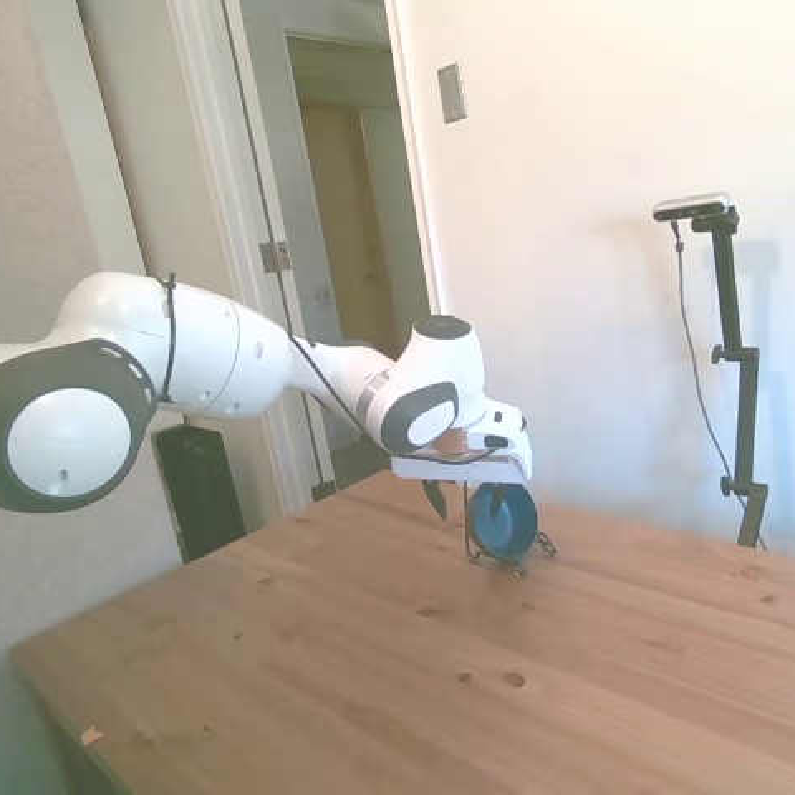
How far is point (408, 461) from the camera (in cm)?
91.1
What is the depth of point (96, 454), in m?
0.410
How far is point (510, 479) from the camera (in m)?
0.904
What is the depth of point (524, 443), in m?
0.875
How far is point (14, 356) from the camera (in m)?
0.418
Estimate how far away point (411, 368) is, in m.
0.749
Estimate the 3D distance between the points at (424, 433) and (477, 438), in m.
0.104
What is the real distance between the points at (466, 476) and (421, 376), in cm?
21.7
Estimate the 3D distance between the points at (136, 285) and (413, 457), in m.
0.477
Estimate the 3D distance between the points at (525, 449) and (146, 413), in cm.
50.5
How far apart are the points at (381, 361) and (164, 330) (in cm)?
31.5
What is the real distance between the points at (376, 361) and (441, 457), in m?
0.185
